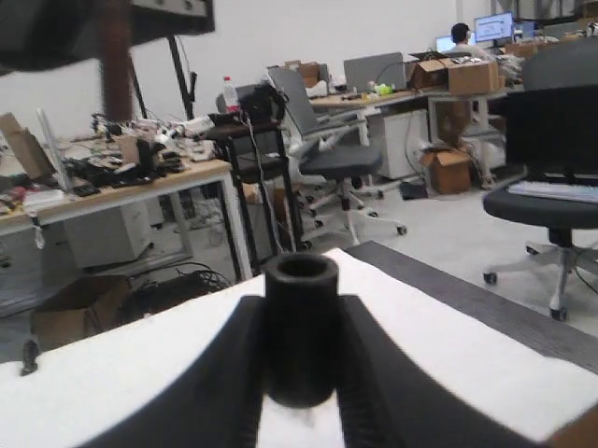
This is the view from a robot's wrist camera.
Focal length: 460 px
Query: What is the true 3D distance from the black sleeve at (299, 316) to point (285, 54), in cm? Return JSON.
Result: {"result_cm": 450}
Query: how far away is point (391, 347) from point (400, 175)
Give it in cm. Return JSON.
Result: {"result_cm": 372}
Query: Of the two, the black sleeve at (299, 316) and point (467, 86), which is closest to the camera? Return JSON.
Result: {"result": "black sleeve at (299, 316)"}
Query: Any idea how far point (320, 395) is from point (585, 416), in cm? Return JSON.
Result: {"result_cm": 37}
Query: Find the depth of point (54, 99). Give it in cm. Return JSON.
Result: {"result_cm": 390}
